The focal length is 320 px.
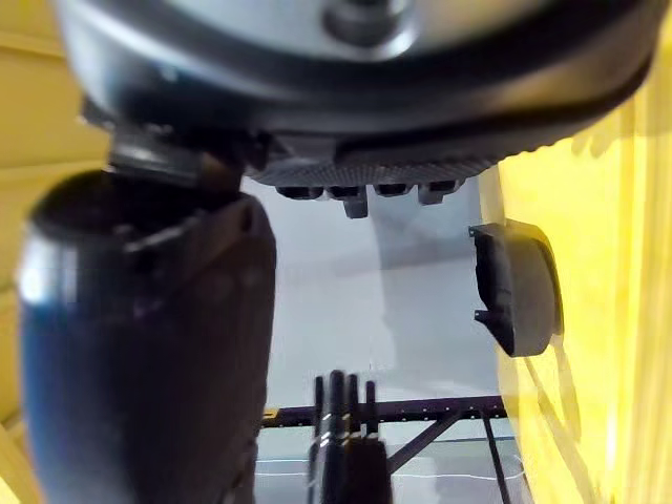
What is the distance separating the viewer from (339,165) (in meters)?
0.065

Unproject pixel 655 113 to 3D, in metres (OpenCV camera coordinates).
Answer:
(0.140, -0.067, 0.138)

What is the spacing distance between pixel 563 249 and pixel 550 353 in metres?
0.113

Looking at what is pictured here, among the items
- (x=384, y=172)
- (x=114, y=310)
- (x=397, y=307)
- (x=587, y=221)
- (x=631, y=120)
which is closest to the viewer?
(x=114, y=310)

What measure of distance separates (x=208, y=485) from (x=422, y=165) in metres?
0.078

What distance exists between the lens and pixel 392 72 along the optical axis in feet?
0.154

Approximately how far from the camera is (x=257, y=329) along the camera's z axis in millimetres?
71

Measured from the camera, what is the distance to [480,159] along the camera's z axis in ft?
0.214

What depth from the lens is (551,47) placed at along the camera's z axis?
4.5cm

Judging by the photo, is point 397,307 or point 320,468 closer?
point 320,468

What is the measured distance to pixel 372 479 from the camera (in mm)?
158

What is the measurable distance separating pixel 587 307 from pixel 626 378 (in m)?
0.057

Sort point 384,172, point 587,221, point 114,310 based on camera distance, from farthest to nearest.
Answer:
point 587,221, point 384,172, point 114,310

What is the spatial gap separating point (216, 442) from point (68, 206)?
0.049 m

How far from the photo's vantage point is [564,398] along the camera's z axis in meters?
0.293

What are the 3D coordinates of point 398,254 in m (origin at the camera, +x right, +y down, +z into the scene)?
(0.134, -0.017, 0.783)

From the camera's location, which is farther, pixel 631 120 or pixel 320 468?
pixel 320 468

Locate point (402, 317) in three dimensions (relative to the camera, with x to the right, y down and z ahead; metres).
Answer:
(0.149, 0.144, 0.811)

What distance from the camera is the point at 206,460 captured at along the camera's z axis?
60 millimetres

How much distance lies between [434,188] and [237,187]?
0.057 meters

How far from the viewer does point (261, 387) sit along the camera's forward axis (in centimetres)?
7.9
